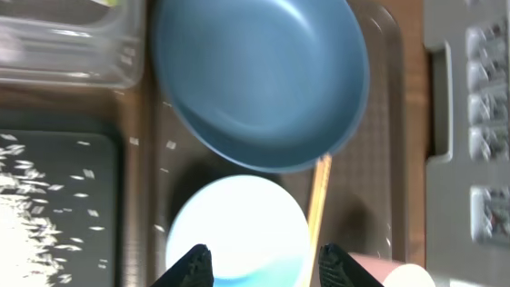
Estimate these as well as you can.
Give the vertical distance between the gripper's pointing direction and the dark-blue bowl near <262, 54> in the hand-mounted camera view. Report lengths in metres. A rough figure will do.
0.03 up
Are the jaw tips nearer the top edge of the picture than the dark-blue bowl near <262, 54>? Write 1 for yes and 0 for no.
0
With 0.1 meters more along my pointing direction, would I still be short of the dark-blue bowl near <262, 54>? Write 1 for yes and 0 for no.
1
